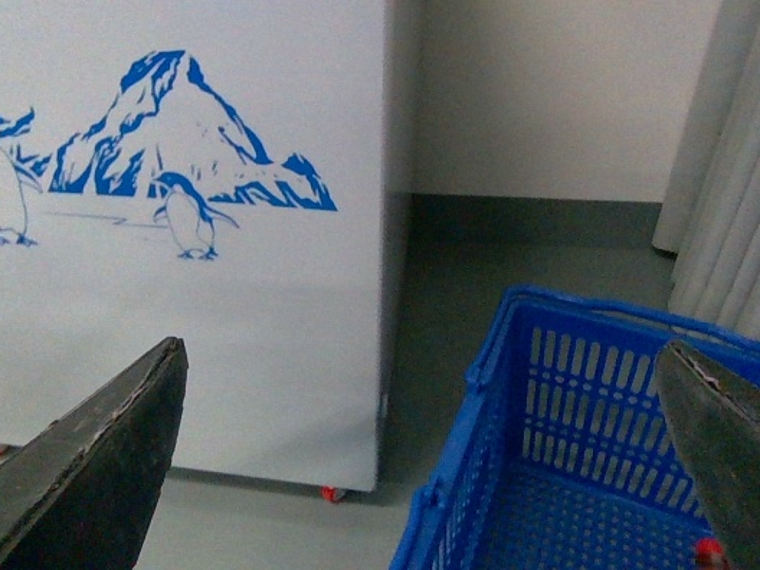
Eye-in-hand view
The gripper needs to line up with the chest freezer; what side-to-side move does that take? No need to be exact. Reply in plain English.
Answer:
Roughly 7 inches left.
30 inches forward along the gripper axis — would that still leave it short of the chest freezer?
Answer:
no
